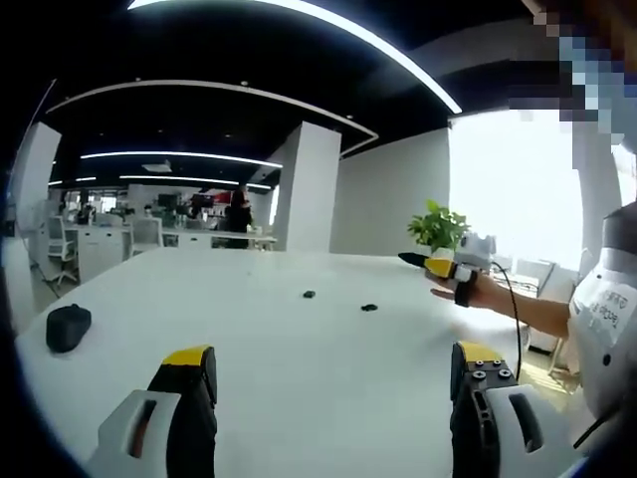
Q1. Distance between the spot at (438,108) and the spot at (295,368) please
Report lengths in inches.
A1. 136.8 inches

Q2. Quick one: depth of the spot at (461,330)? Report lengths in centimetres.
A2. 30.2 centimetres

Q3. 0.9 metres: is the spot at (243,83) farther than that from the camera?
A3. yes

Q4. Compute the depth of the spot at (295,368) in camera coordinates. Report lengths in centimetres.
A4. 19.0 centimetres

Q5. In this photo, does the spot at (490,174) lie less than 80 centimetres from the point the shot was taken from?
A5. no

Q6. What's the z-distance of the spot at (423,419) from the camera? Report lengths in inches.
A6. 4.7 inches

